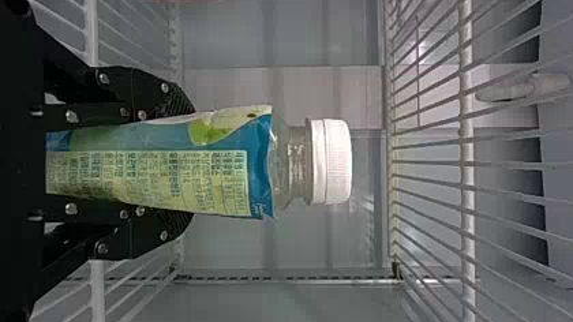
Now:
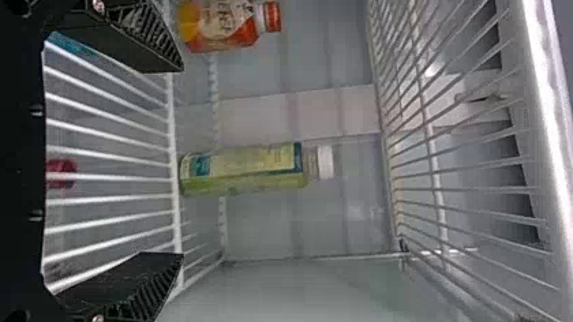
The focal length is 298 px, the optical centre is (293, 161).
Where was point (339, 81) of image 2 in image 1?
[338, 58]
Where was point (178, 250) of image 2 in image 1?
[98, 291]
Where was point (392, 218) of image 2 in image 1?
[385, 233]
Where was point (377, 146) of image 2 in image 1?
[376, 147]
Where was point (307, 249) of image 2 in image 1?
[282, 261]
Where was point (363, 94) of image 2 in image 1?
[367, 78]
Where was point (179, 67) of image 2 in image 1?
moved
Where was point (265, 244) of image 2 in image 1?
[231, 253]
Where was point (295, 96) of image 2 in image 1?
[280, 71]
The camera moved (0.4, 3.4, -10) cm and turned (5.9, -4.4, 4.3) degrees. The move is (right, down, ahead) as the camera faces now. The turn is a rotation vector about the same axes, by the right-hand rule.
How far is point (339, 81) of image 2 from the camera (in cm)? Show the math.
Match in image 1: (338, 58)
Lens distortion: small
With the camera's turn undone = (338, 58) rotated by (-5.9, 4.4, -4.3) degrees = (353, 86)
Disparity in x = 353 − 339 = 14 px
Pixels from centre = 353 − 293 = 60 px
Depth = (focal length × move right − pixels from centre × move ahead) ÷ disparity = (298 × 0.4 − 60 × (-10)) ÷ 14 = (119.2 − (-600)) ÷ 14 = 719.2 ÷ 14 = 51.4 cm
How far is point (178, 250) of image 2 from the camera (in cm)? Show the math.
Match in image 1: (98, 291)
Lens distortion: small
With the camera's turn undone = (98, 291) rotated by (-5.9, 4.4, -4.3) degrees = (131, 336)
Disparity in y = 336 − 250 = 86 px
Pixels from centre = 336 − 161 = 175 px
Depth = (focal length × move down − pixels from centre × move ahead) ÷ disparity = (298 × 3.4 − 175 × (-10)) ÷ 86 = (1013.2 − (-1750)) ÷ 86 = 2763.2 ÷ 86 = 32.1 cm
